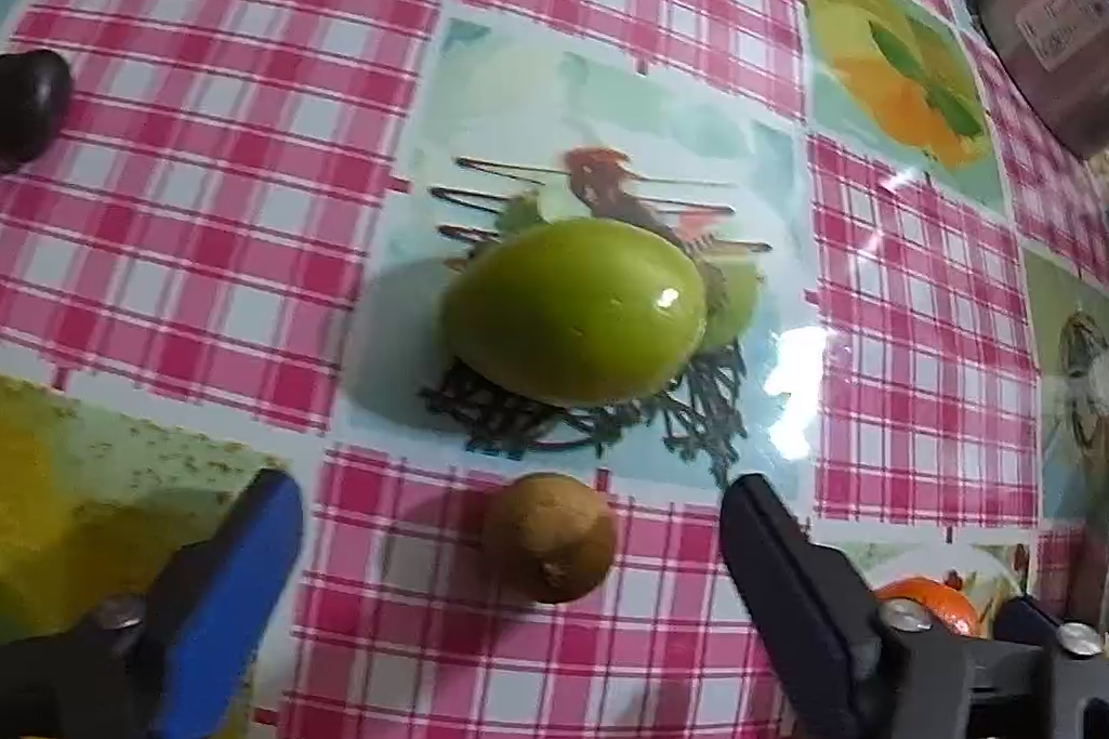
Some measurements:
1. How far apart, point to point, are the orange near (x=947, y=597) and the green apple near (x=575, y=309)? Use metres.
0.119
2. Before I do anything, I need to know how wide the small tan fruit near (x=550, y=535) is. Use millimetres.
26
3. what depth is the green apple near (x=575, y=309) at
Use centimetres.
12.1
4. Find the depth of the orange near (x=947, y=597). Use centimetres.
12.4
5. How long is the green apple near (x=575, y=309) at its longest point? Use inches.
2.1
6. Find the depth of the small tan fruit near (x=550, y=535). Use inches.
4.6
